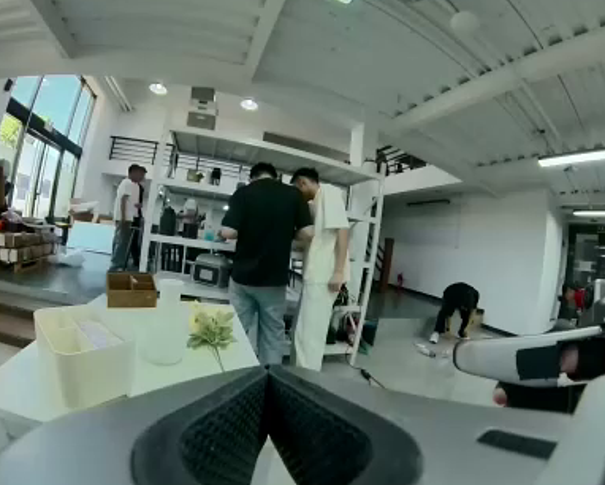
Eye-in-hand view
Find the flowers and give the pixel.
(213, 327)

